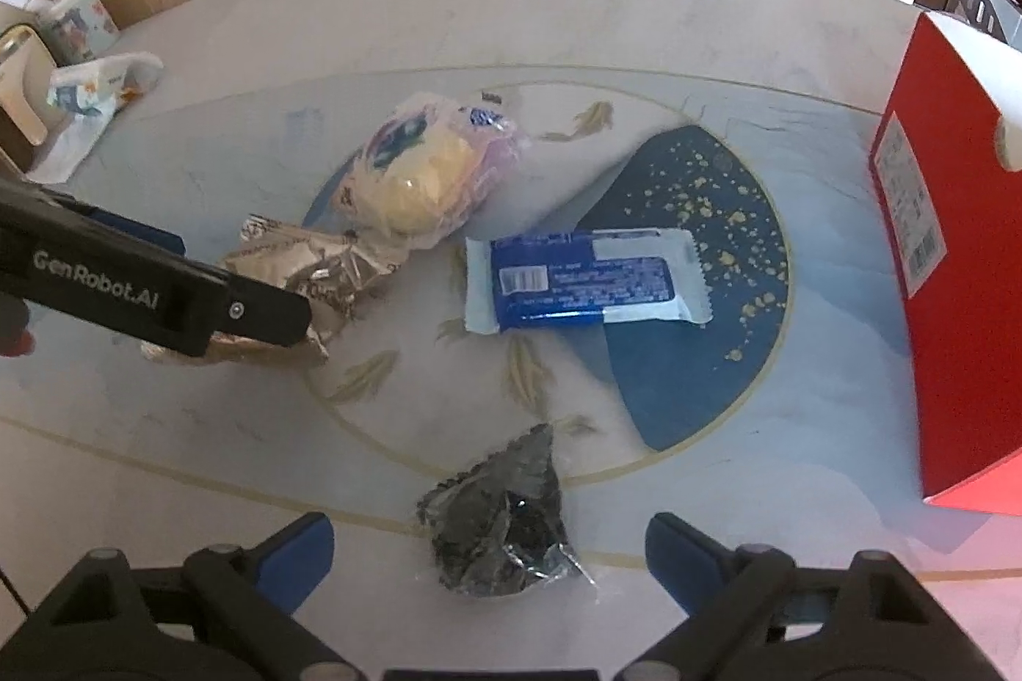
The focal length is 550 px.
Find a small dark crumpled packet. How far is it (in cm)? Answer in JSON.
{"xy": [496, 529], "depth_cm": 16.4}
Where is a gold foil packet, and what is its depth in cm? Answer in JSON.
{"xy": [313, 273], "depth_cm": 20.7}
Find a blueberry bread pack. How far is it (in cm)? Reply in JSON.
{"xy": [416, 183], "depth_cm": 22.2}
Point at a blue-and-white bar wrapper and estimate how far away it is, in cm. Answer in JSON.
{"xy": [585, 279], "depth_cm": 21.5}
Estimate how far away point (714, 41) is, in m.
0.31
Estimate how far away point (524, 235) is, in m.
0.23
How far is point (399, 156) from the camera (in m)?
0.23
